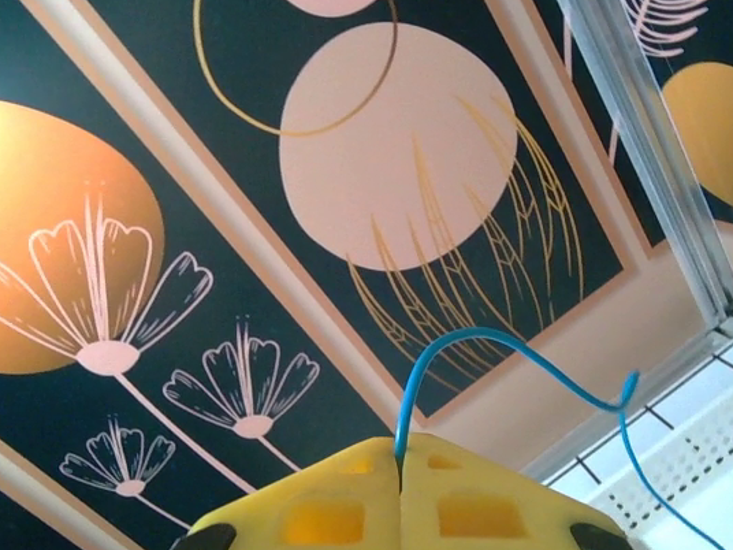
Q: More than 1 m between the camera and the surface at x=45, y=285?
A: no
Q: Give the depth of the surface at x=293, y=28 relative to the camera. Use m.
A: about 0.501 m
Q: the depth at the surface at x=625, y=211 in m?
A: about 0.633 m
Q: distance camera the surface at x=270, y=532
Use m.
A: about 0.064 m
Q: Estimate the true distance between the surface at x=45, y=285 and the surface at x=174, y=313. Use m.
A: about 0.119 m
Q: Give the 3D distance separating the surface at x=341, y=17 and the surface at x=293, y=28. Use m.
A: about 0.047 m
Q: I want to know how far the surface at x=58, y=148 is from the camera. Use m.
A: about 0.491 m
